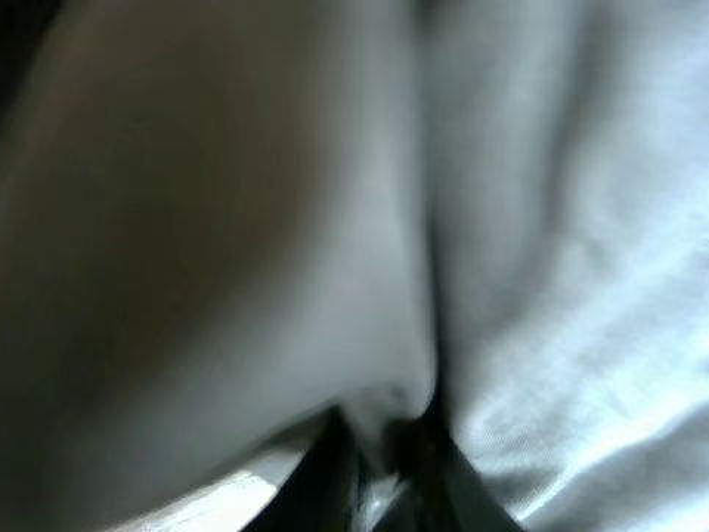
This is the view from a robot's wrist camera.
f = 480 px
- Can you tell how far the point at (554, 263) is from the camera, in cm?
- approximately 11.2 cm
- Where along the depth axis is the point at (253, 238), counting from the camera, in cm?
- approximately 8.3 cm
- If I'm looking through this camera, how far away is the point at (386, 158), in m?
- approximately 0.085 m
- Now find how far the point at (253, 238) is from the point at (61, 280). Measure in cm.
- approximately 2.9 cm
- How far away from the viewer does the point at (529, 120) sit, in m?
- approximately 0.093 m
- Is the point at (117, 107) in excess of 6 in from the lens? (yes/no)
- no
